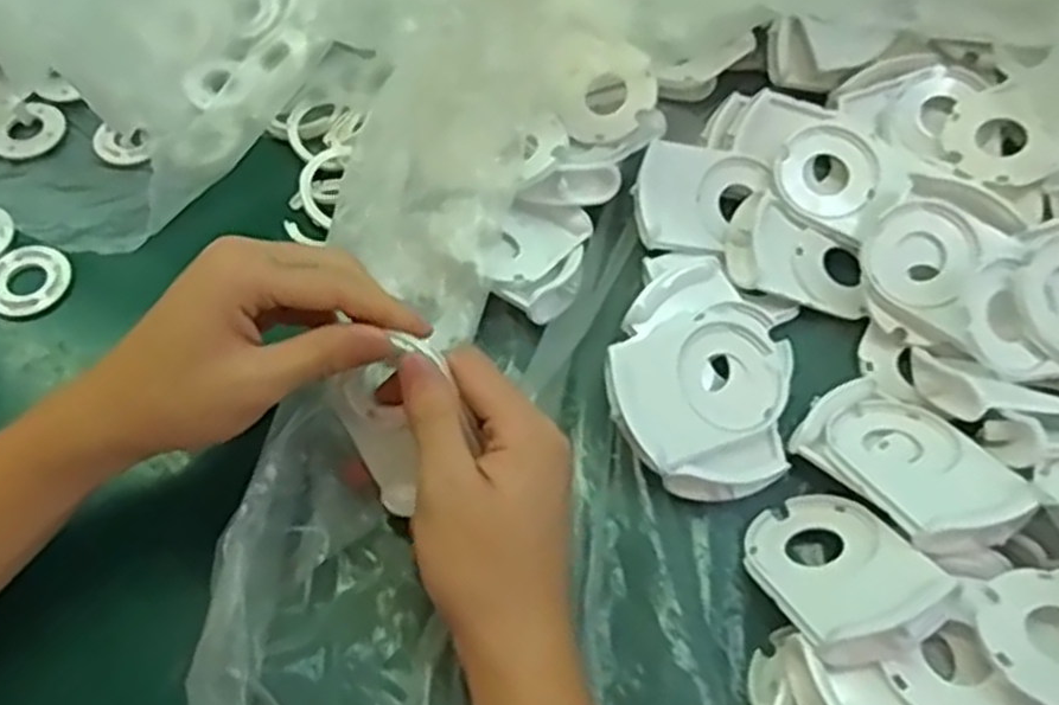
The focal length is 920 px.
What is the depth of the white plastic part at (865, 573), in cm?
37.4
